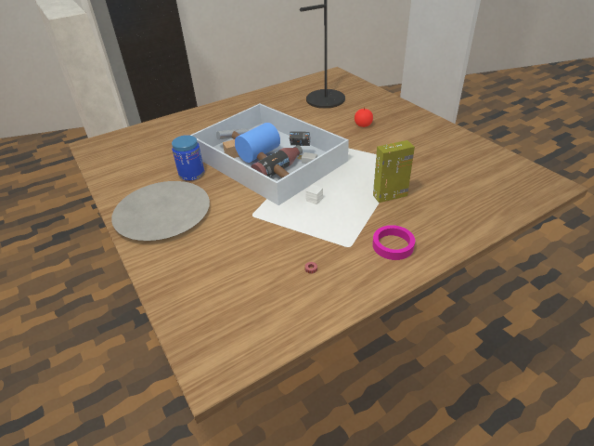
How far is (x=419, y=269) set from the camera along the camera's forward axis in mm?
1003

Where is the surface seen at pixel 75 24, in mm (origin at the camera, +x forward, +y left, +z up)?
(2184, 1101, 986)

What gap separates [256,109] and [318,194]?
508 millimetres

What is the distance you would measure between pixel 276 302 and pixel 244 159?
0.568 metres

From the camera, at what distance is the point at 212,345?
87.1 cm

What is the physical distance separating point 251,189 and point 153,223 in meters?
0.287

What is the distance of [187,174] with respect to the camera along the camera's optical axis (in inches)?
51.16

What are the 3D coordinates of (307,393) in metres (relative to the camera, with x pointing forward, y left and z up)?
(1.657, -0.040, -0.643)

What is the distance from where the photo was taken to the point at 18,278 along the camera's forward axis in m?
2.190

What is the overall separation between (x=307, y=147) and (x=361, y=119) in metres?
0.220

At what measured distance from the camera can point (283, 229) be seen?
3.709 ft

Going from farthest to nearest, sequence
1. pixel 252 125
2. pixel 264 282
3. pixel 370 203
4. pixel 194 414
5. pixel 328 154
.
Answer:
pixel 252 125 → pixel 328 154 → pixel 370 203 → pixel 264 282 → pixel 194 414

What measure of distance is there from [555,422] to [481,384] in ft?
0.844

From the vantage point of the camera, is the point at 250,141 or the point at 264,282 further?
the point at 250,141

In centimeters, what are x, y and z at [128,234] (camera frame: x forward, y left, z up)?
(111.9, 42.9, -3.0)

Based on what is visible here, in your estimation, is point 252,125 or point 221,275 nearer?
point 221,275

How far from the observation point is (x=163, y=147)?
4.873 ft

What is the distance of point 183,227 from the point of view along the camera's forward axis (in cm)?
113.6

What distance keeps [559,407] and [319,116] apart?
1.357 m

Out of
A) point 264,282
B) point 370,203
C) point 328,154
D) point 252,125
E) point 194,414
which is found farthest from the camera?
point 252,125

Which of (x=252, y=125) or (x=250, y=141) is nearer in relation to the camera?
(x=250, y=141)

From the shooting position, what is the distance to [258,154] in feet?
4.371

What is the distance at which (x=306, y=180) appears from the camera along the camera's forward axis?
1.254 meters
